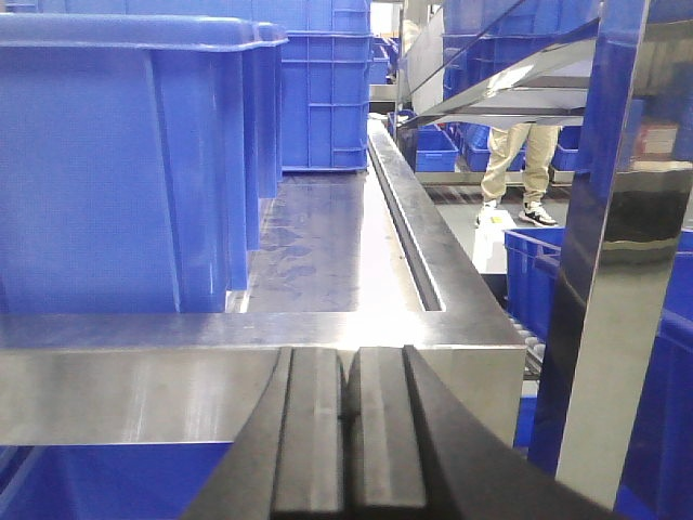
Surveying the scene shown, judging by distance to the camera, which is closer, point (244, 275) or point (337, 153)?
point (244, 275)

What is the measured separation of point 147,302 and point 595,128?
252 mm

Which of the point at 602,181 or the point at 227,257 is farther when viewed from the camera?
the point at 227,257

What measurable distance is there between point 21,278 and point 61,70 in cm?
11.9

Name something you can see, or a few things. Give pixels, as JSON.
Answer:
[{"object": "steel table", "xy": [324, 249]}]

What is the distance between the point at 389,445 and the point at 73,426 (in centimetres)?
26.0

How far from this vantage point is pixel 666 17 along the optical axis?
0.689ft

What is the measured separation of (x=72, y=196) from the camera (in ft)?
0.927

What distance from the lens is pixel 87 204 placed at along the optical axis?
0.285 meters

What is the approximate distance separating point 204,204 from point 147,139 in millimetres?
43

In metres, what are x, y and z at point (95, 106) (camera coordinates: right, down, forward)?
(-0.122, -0.067, 0.265)

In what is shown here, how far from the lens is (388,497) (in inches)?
2.95

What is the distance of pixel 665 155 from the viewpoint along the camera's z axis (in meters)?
0.232

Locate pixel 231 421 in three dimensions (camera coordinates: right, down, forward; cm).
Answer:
(-6.1, 9.6, 28.7)

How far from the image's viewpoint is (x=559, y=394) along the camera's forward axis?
0.993 ft

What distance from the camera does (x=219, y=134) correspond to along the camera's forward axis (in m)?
0.290

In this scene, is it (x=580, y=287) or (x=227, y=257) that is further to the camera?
(x=227, y=257)

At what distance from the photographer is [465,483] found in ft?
0.237
